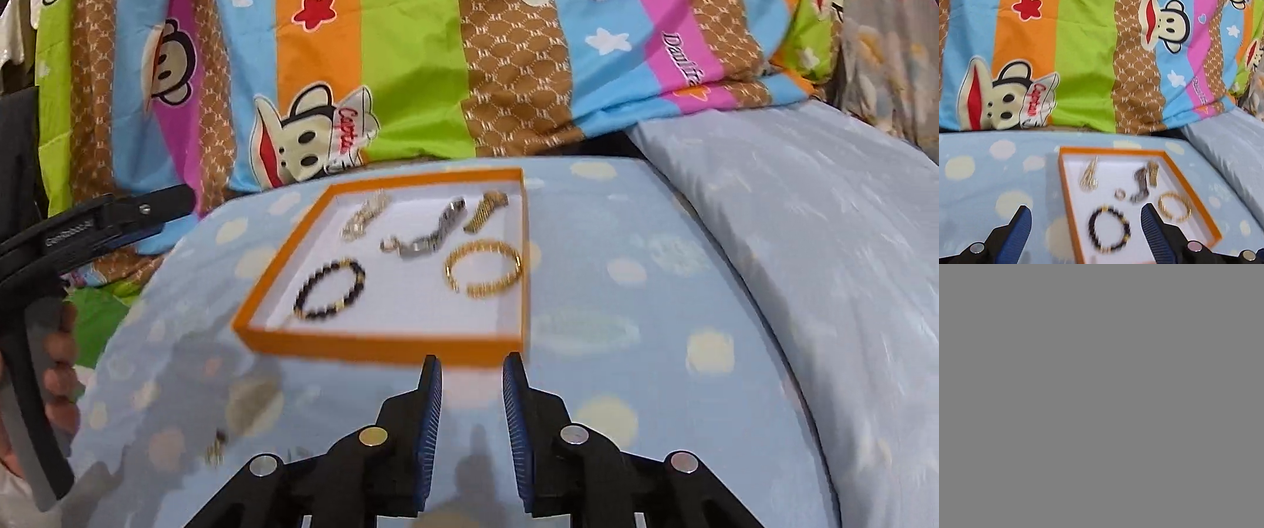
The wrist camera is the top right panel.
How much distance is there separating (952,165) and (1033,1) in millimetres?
371

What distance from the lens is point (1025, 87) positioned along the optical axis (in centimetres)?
38.6

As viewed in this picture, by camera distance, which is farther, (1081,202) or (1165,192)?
(1165,192)

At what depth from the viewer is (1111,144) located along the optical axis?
1.339ft

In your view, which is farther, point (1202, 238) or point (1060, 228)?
point (1202, 238)

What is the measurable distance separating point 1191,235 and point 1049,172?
24.3 cm

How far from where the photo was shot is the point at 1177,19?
1.752ft

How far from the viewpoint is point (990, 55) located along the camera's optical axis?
32.4 centimetres

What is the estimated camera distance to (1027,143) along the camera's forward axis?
13.37 inches

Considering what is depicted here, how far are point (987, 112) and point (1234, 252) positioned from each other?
51.2 cm

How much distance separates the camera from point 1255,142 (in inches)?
22.99

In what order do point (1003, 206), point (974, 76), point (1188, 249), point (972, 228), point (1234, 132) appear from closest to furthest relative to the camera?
point (1188, 249) < point (972, 228) < point (1003, 206) < point (974, 76) < point (1234, 132)

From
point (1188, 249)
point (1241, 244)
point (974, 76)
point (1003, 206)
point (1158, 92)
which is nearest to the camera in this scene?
point (1188, 249)

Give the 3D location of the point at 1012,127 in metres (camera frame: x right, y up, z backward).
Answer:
(-0.179, 0.012, -0.378)

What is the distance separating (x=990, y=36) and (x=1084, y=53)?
0.205 meters

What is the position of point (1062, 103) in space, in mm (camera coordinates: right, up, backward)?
(-85, 63, -437)

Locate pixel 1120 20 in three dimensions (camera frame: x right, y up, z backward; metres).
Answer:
(0.055, 0.293, -0.468)

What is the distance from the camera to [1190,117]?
0.542m

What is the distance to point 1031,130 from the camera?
39.6 centimetres

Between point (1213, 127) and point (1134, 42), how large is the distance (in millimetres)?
334

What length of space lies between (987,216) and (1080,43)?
0.389 metres

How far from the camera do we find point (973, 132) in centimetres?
33.1
